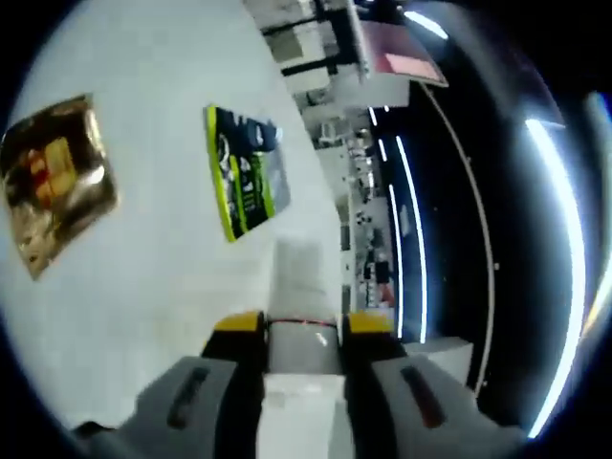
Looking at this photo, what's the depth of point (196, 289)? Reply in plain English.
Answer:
Approximately 0.4 feet.
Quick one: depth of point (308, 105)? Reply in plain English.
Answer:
12.1 feet from the camera.
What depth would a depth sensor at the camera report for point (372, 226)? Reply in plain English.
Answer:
It's roughly 16.7 feet from the lens.
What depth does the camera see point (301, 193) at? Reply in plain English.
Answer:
1.3 feet, roughly.
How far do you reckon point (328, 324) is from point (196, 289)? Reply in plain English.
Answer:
Looks like 0.3 feet.
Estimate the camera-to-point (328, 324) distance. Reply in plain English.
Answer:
Around 0.3 feet.
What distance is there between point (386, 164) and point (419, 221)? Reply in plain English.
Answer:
I get 5.5 feet.
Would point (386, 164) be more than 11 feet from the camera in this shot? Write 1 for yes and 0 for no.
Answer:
1
